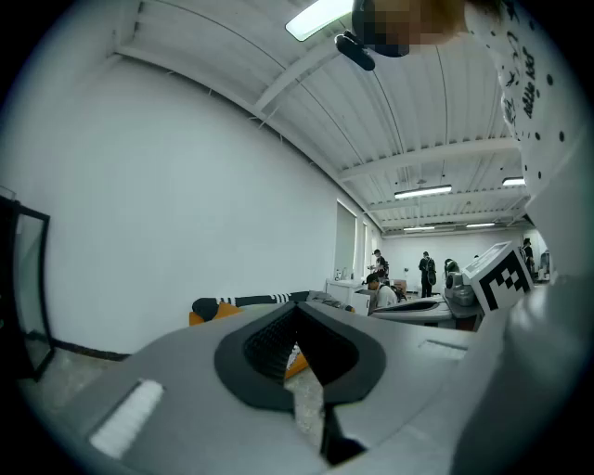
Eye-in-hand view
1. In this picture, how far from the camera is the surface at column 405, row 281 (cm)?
408.6 cm
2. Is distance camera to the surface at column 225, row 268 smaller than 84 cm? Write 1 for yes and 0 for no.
0
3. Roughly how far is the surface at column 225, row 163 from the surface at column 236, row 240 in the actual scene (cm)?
76.2 cm
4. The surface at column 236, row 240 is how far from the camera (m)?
1.250 m
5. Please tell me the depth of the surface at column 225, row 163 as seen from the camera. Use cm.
118.0 cm
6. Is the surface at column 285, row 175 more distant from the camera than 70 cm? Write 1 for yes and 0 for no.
1
